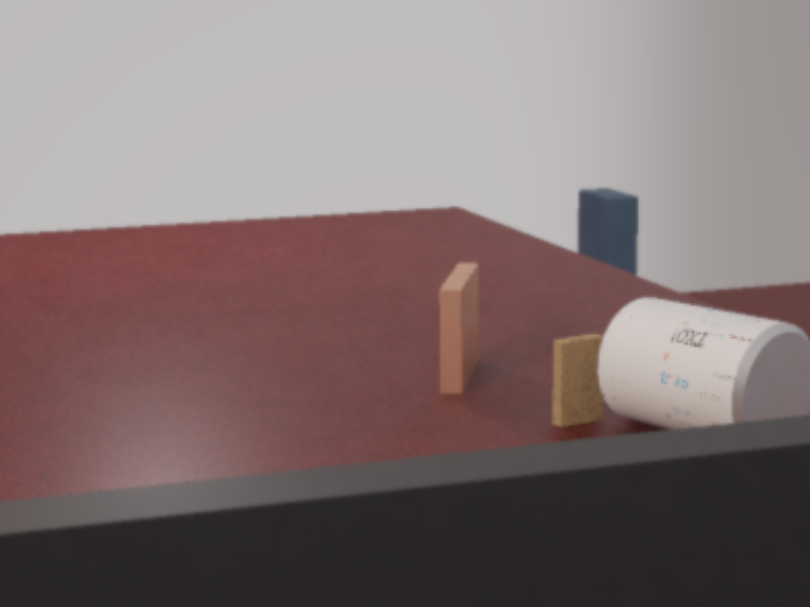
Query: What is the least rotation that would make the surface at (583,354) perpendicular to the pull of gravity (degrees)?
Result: About 90°.
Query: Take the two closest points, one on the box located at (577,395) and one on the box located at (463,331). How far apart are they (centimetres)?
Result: About 9.2 cm.
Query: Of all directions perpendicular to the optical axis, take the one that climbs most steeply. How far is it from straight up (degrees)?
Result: About 11°.
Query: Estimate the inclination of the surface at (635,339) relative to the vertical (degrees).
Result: About 34°.
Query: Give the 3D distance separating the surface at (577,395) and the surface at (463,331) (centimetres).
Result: About 11.3 cm.
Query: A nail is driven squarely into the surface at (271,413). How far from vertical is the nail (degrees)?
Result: About 0°.
